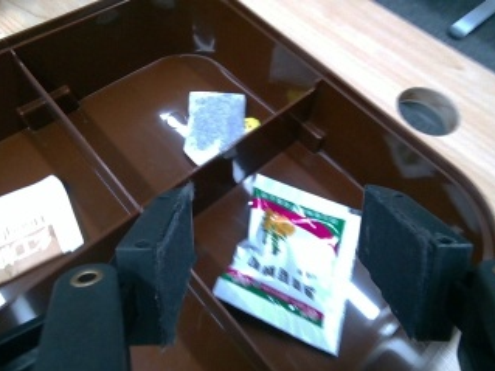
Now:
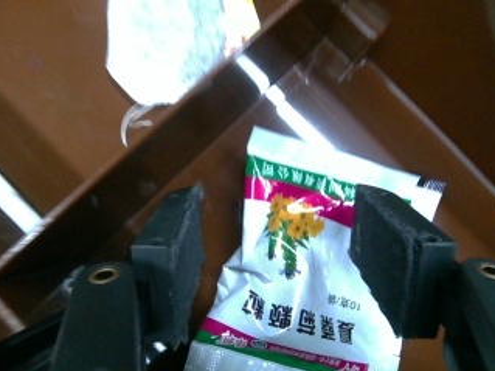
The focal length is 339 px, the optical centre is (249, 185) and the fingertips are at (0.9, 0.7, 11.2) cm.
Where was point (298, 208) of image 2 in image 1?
[280, 218]
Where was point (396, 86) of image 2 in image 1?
[337, 165]
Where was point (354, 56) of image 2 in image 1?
[313, 149]
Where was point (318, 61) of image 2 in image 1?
[293, 152]
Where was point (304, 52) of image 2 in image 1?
[285, 146]
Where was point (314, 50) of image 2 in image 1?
[290, 146]
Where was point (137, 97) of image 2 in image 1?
[196, 163]
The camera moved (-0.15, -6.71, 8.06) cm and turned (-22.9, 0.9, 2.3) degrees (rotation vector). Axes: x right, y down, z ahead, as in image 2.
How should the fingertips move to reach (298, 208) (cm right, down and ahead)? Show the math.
Match in image 1: (280, 218)
Lens distortion: small
With the camera's turn undone = (280, 218) rotated by (22.9, -0.9, -2.3) degrees = (274, 78)
Shift in y = 78 - 208 = -130 px
Pixels from centre = 78 - 185 = -107 px
Depth = (focal length * move down - pixels from centre * move ahead) / shift = (339 * (-6.71) - (-107) * 8.06) / (-130) = (-2274.69 - (-862.42)) / (-130) = -1412.27 / (-130) = 10.9 cm
Right of the camera = (x - centre x) * depth / focal length = (298 - 249) * 10.9 / 339 = 1.6 cm
Down from the camera = (y - centre y) * depth / focal length = (208 - 185) * 10.9 / 339 = 0.7 cm
Offset = (right, down, depth) - fingertips = (1.6, 0.7, 10.9) - (0.9, 0.7, 11.2) = (0.7, 0.0, -0.3) cm
Is that point where the fingertips would close? yes
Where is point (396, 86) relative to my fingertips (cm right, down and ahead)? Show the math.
Match in image 1: (337, 165)
Lens distortion: small
With the camera's turn undone = (337, 165) rotated by (22.9, -0.9, -2.3) degrees = (337, 14)
Shift in y = 14 - 86 = -72 px
Pixels from centre = 14 - 185 = -171 px
Depth = (focal length * move down - pixels from centre * move ahead) / shift = (339 * (-6.71) - (-171) * 8.06) / (-72) = (-2274.69 - (-1378.26)) / (-72) = -896.43 / (-72) = 12.5 cm
Right of the camera = (x - centre x) * depth / focal length = (396 - 249) * 12.5 / 339 = 5.4 cm
Down from the camera = (y - centre y) * depth / focal length = (86 - 185) * 12.5 / 339 = -3.7 cm
Offset = (right, down, depth) - fingertips = (5.4, -3.7, 12.5) - (0.9, 0.7, 11.2) = (4.5, -4.4, 1.3) cm
Is that point where the fingertips would close? no
